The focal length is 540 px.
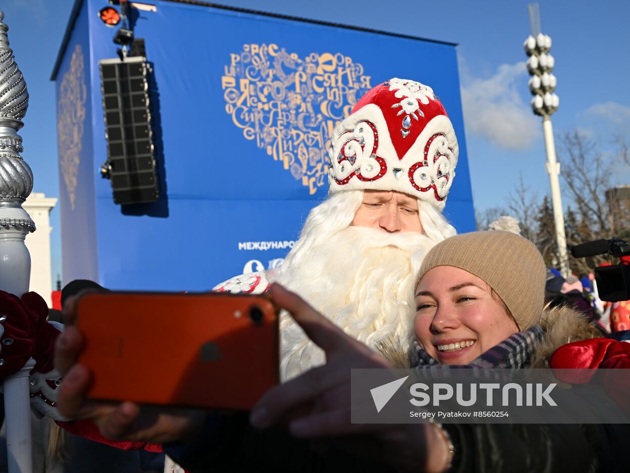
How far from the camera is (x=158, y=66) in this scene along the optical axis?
8.38 m

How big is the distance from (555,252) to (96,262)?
995 centimetres

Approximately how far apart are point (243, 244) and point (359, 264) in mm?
6503

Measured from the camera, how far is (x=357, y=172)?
2.26 metres

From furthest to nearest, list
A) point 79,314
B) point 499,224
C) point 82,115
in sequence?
point 82,115 → point 499,224 → point 79,314

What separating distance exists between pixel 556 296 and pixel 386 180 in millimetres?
794

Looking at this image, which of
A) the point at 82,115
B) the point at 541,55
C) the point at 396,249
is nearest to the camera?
the point at 396,249

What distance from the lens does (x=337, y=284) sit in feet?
6.60

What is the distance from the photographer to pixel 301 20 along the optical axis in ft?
30.9

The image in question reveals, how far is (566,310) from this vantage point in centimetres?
145

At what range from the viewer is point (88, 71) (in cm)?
804

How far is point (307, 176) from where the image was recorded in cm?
915

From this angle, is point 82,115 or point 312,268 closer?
point 312,268

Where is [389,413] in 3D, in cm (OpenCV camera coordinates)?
(10, 24, 71)

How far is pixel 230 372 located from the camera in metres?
0.72

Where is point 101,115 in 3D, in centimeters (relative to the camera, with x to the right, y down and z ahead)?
(-311, -175, 788)

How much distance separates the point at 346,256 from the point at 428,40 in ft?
30.7

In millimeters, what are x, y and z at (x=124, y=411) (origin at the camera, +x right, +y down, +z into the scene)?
(-270, 248, 768)

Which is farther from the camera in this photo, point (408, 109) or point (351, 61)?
point (351, 61)

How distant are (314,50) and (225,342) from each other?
9.30m

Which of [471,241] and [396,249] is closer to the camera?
[471,241]

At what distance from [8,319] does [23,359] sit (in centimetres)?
12

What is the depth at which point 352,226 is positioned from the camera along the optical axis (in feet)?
7.25
